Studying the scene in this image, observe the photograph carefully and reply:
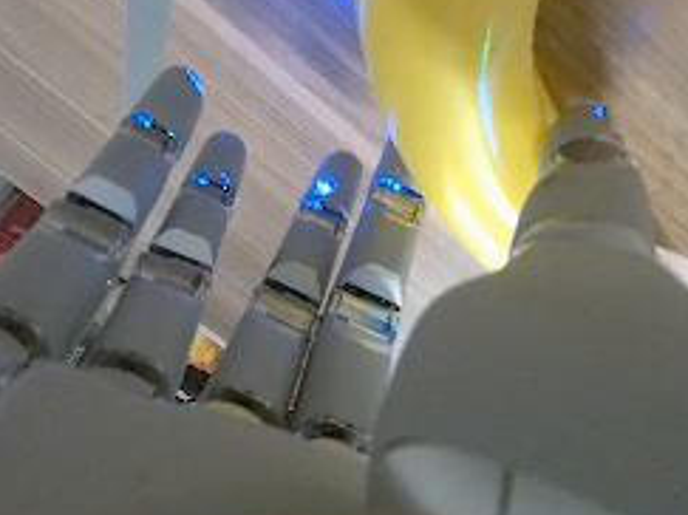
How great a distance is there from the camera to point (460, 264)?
0.25 metres

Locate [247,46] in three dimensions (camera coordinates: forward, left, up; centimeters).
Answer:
(21.6, 3.3, 6.7)

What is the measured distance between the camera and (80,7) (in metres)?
0.26

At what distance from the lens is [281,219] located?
324 millimetres

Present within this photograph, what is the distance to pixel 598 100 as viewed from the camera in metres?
0.15

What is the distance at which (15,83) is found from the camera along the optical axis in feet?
1.28

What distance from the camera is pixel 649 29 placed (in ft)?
0.42

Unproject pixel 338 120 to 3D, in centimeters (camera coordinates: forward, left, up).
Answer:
(22.0, 0.2, 4.4)

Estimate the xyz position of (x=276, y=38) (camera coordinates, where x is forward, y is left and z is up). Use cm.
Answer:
(20.3, 2.2, 6.5)

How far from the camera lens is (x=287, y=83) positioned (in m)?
0.22

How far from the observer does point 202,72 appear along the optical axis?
247 millimetres

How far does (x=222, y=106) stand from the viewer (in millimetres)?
261
